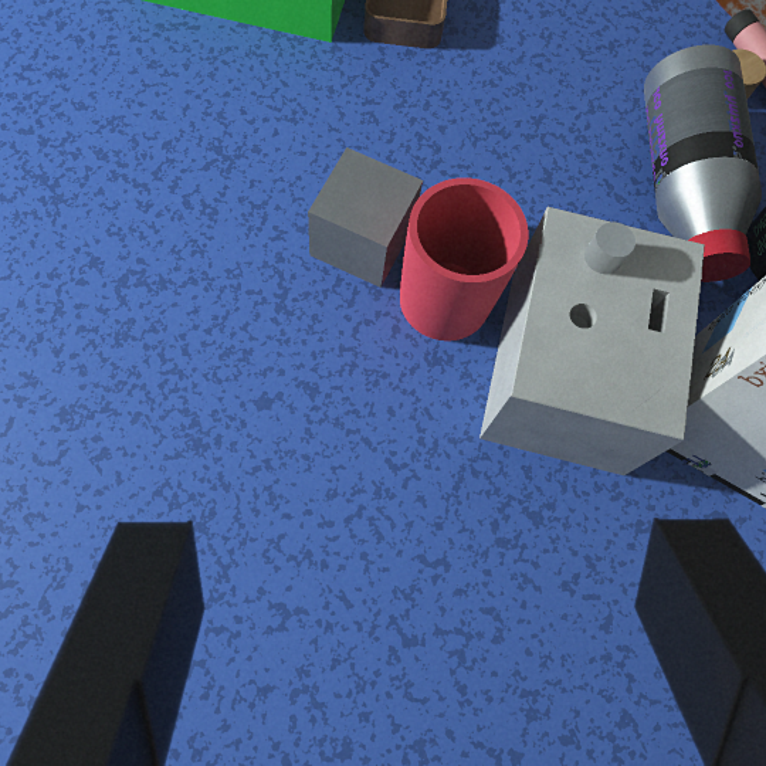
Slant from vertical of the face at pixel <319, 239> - 0°
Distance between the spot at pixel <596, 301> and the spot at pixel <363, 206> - 11.7 cm
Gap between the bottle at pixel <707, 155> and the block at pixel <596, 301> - 1.7 cm
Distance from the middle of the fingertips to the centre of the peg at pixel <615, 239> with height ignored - 17.8 cm
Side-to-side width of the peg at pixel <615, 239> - 1.7 cm
